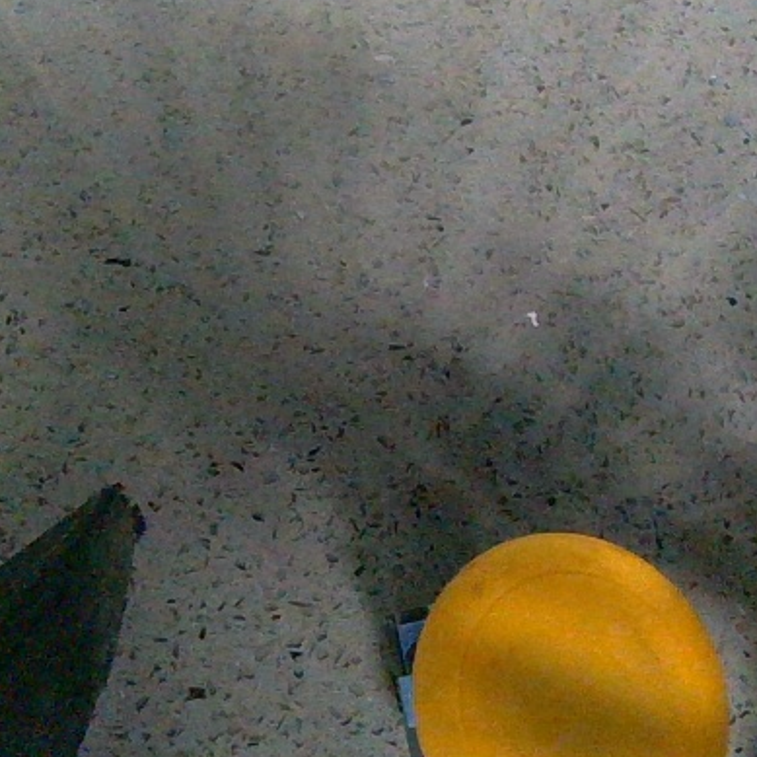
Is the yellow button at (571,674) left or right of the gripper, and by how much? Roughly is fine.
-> 13 mm right
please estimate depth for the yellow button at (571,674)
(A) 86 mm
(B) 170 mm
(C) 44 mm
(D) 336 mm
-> A
